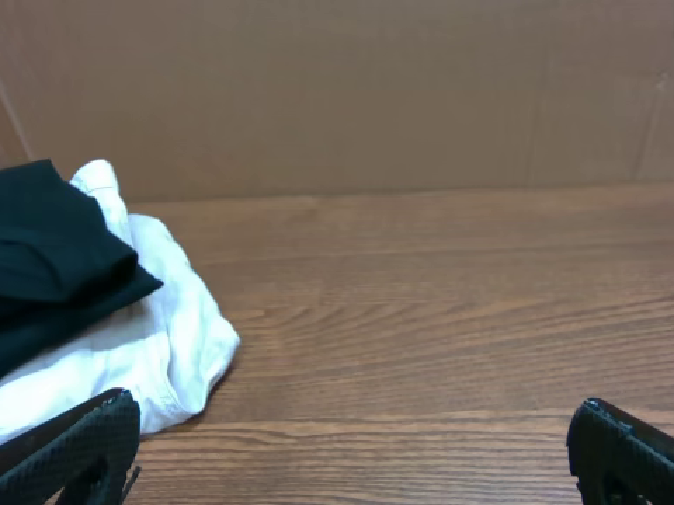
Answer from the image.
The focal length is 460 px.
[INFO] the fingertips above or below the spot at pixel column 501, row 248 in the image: Below.
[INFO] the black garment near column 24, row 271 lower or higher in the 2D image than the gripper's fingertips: Higher.
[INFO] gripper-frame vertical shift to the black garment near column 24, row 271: 0.047m down.
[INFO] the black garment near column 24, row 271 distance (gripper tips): 0.243m.
